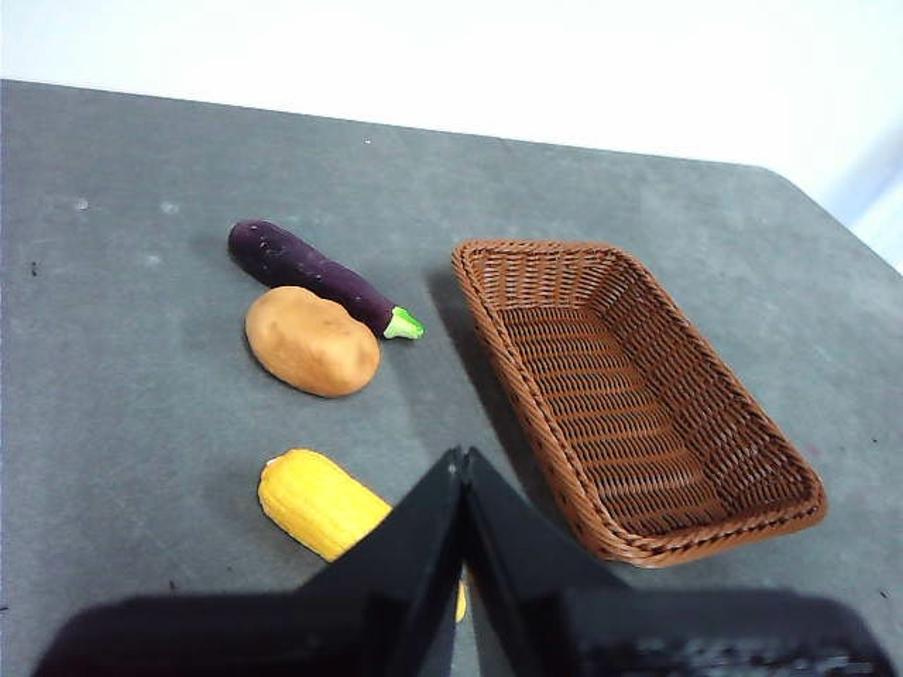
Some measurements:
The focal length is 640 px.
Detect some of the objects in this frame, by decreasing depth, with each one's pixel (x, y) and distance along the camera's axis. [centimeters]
1. brown wicker basket: [652, 452]; 50.2 cm
2. purple eggplant: [271, 254]; 49.5 cm
3. yellow corn: [308, 495]; 34.6 cm

